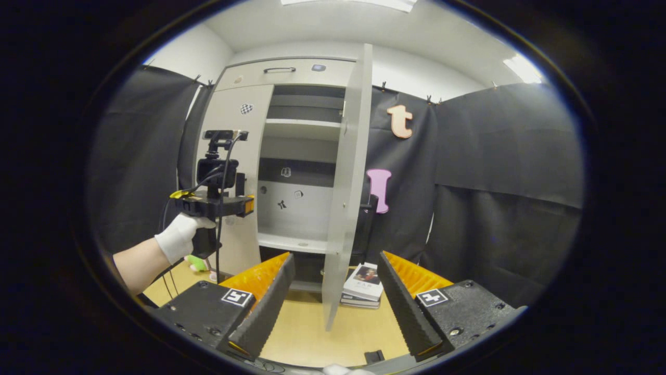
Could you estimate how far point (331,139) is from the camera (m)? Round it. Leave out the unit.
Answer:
0.72
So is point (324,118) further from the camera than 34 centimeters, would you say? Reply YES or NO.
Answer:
YES
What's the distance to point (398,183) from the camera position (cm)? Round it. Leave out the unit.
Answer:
108
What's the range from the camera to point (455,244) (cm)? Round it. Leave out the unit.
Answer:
87
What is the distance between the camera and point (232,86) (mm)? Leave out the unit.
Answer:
409
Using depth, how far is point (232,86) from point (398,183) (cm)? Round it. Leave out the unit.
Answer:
112
